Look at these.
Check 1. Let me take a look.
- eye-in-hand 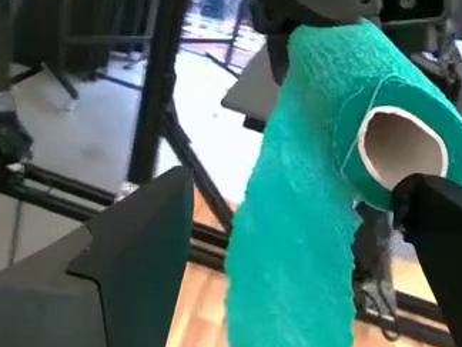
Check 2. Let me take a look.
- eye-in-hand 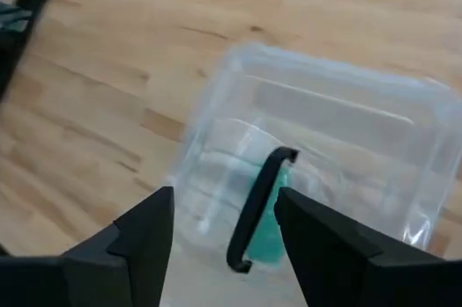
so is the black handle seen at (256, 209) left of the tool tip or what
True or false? false
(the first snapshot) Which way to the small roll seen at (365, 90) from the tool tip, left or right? right
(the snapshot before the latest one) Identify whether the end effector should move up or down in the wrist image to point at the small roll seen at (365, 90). up
